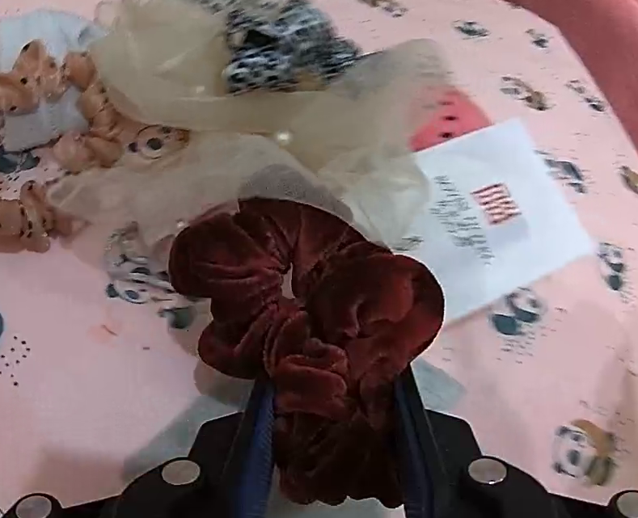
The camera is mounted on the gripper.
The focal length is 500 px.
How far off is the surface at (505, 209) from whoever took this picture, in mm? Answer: Approx. 192 millimetres.
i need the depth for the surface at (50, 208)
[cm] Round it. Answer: Approx. 16 centimetres.
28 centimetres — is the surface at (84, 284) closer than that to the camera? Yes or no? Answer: Yes.
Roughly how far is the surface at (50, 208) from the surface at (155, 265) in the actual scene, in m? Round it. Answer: Approx. 0.05 metres.
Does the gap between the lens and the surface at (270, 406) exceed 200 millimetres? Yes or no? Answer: No.
